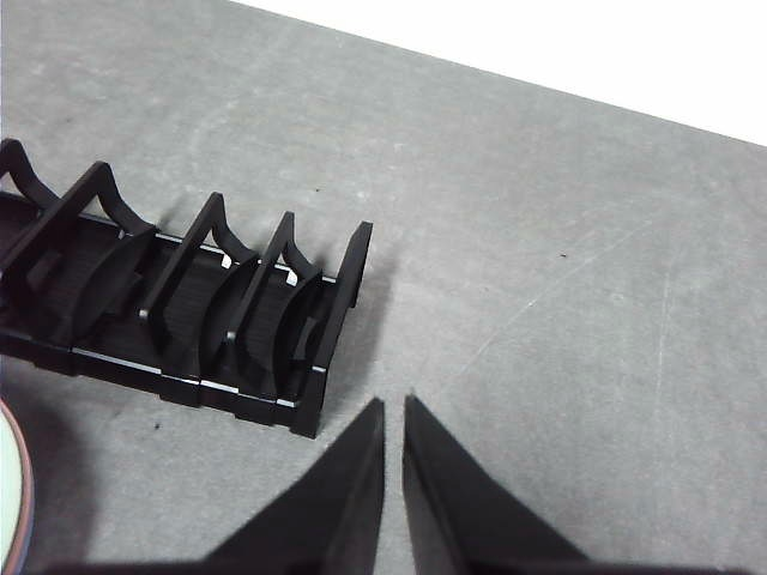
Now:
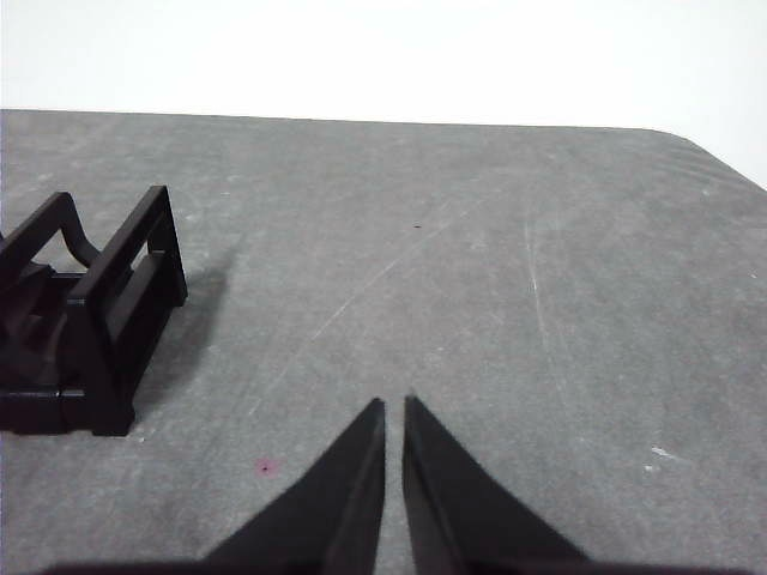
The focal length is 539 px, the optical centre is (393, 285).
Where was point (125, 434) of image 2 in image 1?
[313, 437]
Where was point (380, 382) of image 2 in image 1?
[508, 438]
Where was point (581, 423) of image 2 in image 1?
[667, 526]
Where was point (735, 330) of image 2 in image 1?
out of view
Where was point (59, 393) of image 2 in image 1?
[275, 401]
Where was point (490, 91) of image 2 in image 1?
[673, 85]
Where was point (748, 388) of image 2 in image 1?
out of view
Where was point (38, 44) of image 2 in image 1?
out of view
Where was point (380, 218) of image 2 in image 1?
[530, 236]
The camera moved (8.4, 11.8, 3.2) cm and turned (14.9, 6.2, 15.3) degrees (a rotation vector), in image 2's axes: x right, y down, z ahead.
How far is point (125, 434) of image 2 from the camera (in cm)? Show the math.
Match in image 1: (313, 437)
Lens distortion: small
Corrected for the turn = (313, 437) rotated by (-14.9, -6.2, -15.3) degrees = (309, 635)
Shift in y = 635 - 434 = 201 px
Pixels from centre = 635 - 285 = 350 px
Depth = (focal length · move down - pixels from centre · move ahead) / shift = (539 · 11.8 - 350 · 3.2) / 201 = (6360.2 - 1120) / 201 = 5240.2 / 201 = 26.1 cm
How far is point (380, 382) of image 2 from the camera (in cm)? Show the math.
Match in image 1: (508, 438)
Lens distortion: small
Corrected for the turn = (508, 438) rotated by (-14.9, -6.2, -15.3) degrees = (516, 565)
Shift in y = 565 - 382 = 183 px
Pixels from centre = 565 - 285 = 280 px
Depth = (focal length · move down - pixels from centre · move ahead) / shift = (539 · 11.8 - 280 · 3.2) / 183 = (6360.2 - 896) / 183 = 5464.2 / 183 = 29.9 cm
